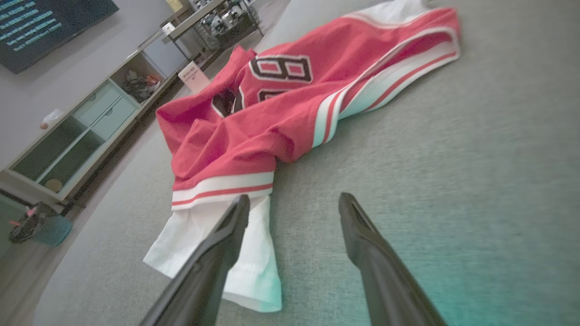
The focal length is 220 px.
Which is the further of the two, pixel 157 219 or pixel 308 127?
pixel 157 219

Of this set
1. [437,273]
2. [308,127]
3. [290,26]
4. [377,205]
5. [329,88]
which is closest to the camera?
[437,273]

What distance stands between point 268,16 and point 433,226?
282.1 cm

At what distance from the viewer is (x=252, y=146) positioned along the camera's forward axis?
0.525 ft

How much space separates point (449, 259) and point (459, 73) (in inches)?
5.45

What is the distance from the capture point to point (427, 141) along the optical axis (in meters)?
0.145

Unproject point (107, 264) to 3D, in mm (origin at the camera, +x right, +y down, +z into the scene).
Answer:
(-223, 125, 265)

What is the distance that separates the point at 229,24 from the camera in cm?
239.5

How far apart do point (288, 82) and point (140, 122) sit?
2.553m

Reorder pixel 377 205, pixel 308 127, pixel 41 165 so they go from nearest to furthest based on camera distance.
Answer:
1. pixel 377 205
2. pixel 308 127
3. pixel 41 165

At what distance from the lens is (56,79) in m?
1.692

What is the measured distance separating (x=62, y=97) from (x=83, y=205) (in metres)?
0.903

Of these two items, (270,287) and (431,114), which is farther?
(431,114)

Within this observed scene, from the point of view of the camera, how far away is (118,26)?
2.109m

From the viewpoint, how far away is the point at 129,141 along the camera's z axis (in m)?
2.077

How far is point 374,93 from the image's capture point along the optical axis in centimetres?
18.1

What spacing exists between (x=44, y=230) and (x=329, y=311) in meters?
2.008

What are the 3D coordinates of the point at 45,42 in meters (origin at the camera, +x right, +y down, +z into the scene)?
(-1.860, -0.906, 1.583)

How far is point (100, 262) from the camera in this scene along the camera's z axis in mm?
277

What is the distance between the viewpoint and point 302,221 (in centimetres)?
15.7

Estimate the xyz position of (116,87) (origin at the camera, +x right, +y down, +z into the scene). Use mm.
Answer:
(-1437, -614, 1810)

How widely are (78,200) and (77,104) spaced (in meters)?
0.762
